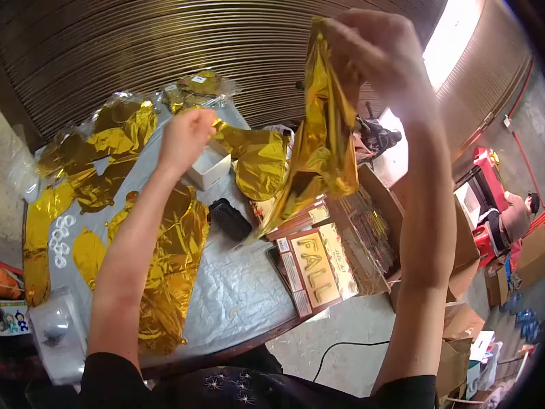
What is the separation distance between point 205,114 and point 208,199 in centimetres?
24.1

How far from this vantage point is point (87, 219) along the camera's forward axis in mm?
395

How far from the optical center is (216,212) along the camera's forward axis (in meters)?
0.484

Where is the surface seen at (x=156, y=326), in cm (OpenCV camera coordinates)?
(-24.0, 26.4, 34.2)

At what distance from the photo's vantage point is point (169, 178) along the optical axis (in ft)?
0.886

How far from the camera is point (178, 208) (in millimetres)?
473

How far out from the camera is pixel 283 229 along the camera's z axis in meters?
0.484

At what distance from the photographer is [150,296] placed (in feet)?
1.222

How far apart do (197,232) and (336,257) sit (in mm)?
340

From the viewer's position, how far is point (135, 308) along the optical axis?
237 millimetres

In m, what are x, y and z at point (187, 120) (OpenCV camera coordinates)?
(-0.130, -0.133, 0.289)

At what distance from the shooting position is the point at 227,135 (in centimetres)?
60.7

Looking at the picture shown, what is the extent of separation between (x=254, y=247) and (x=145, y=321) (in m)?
0.306

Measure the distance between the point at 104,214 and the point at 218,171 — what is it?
0.334 meters

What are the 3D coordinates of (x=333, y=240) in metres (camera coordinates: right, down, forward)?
(0.153, 0.090, 0.507)

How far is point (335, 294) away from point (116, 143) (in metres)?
0.750

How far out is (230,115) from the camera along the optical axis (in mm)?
644

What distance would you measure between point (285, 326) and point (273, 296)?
0.245 feet
